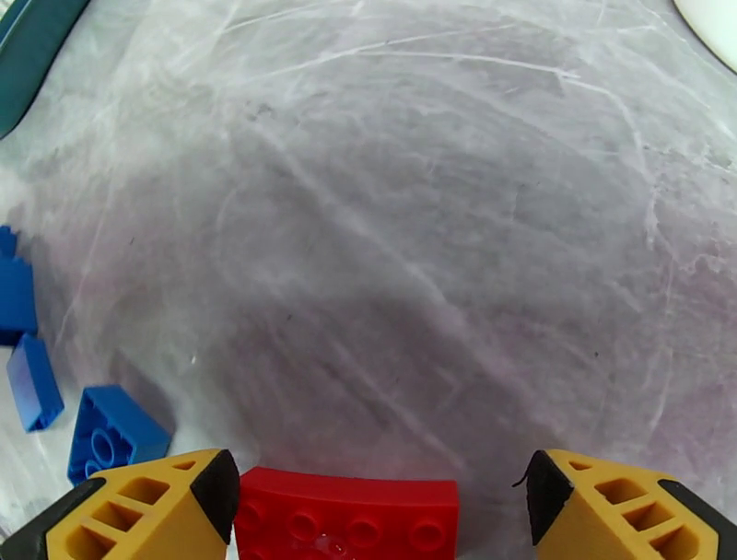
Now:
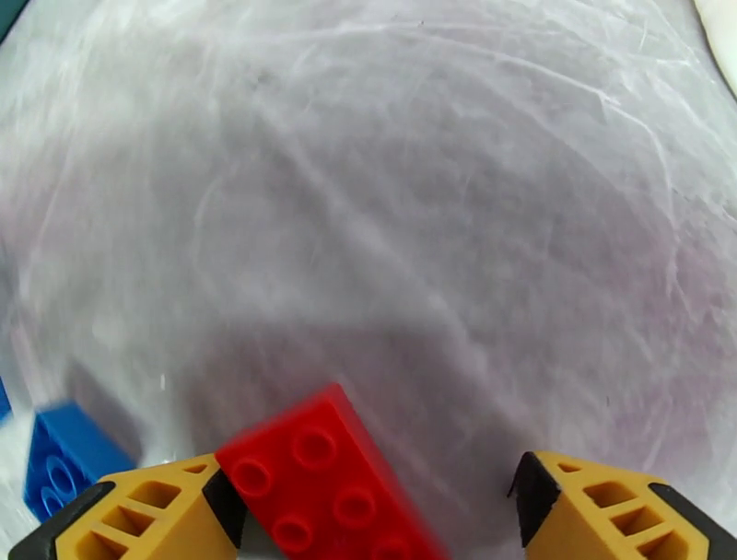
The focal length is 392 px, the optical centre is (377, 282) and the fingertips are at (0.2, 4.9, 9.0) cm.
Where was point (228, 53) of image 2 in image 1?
[232, 93]
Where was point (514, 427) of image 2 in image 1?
[499, 383]
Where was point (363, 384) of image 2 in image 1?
[355, 347]
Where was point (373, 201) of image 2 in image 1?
[355, 194]
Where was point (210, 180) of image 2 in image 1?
[226, 194]
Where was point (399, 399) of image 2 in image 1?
[388, 359]
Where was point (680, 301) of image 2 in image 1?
[665, 252]
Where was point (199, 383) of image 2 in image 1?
[222, 359]
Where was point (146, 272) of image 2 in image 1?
[179, 273]
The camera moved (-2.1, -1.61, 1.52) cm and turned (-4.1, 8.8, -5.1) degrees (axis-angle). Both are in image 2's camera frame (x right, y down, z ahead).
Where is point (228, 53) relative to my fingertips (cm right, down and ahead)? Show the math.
Match in image 1: (232, 93)
Lens distortion: too large to triangulate
Estimated depth: about 10.2 cm
Right of the camera: about -4.9 cm
Down from the camera: about -7.4 cm
Offset = (right, down, depth) - fingertips = (-4.9, -7.4, 10.2) - (0.2, 4.9, 9.0) = (-5.1, -12.3, 1.2) cm
Would closing now pinch that exact spot? no
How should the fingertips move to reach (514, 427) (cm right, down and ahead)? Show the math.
Match in image 1: (499, 383)
Lens distortion: too large to triangulate
Estimated depth: about 9.5 cm
Right of the camera: about 3.7 cm
Down from the camera: about 3.9 cm
Offset = (right, down, depth) - fingertips = (3.7, 3.9, 9.5) - (0.2, 4.9, 9.0) = (3.5, -1.0, 0.5) cm
Would closing now pinch that exact spot? maybe
